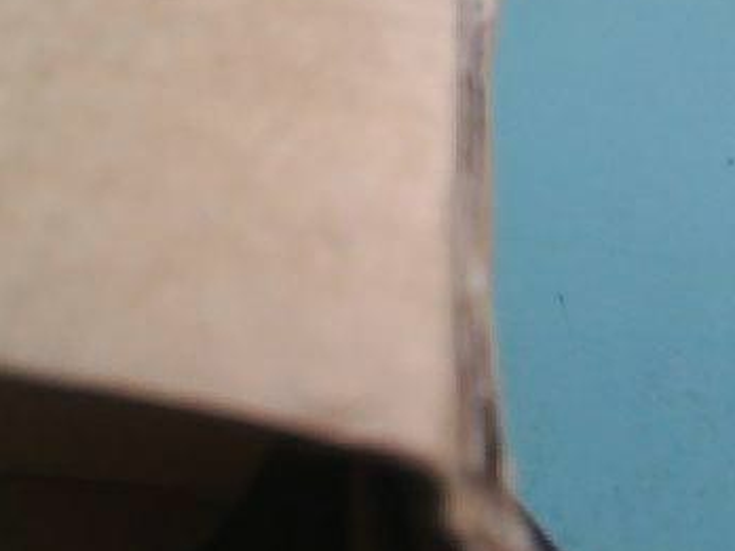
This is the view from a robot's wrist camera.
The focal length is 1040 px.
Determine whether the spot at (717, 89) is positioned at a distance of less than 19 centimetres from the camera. nope
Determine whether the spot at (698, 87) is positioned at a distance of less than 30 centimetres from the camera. nope
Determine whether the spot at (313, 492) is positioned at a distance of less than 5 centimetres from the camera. nope
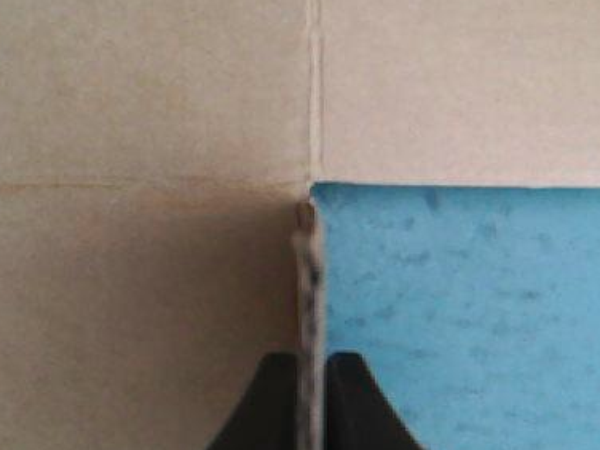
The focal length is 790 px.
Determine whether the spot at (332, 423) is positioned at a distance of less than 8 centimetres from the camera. nope
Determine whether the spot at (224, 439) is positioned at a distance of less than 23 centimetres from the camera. yep
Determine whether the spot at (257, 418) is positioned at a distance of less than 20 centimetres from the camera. yep
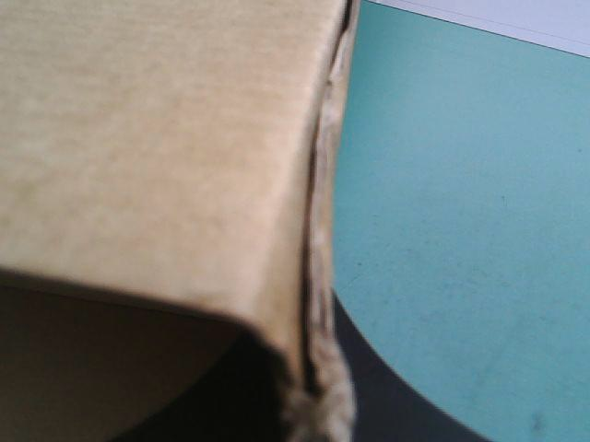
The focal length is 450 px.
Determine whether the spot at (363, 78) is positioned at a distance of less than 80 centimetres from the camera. yep
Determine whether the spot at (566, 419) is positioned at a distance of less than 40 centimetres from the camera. yep
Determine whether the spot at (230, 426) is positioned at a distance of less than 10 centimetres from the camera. yep
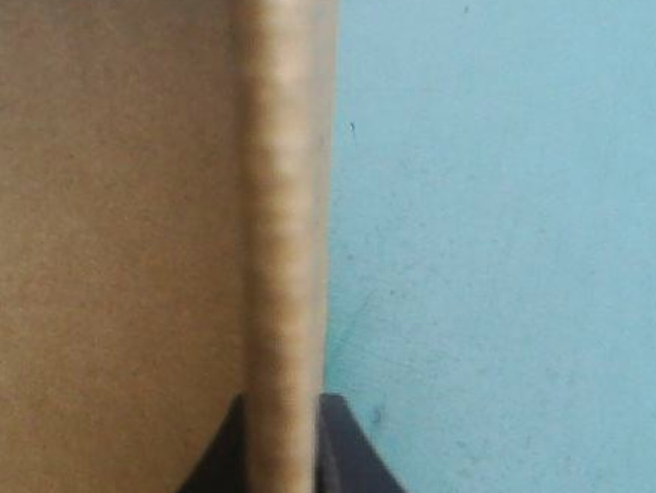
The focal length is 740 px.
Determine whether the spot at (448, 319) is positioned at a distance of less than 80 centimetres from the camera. yep
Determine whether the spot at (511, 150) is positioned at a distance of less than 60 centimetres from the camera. yep
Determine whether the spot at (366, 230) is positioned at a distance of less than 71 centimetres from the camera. yep
